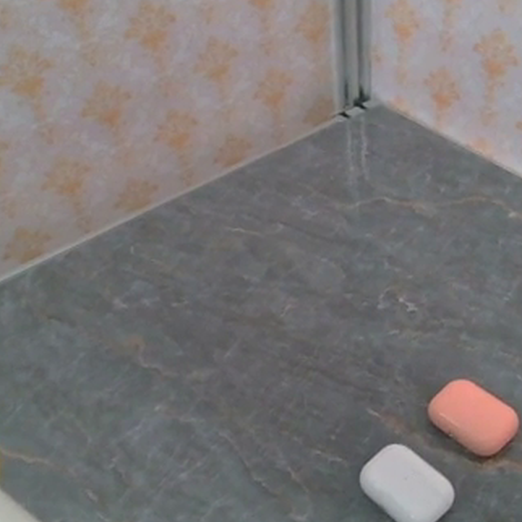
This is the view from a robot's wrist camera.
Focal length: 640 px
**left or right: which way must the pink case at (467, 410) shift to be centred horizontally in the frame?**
Left

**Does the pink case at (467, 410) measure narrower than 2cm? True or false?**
False

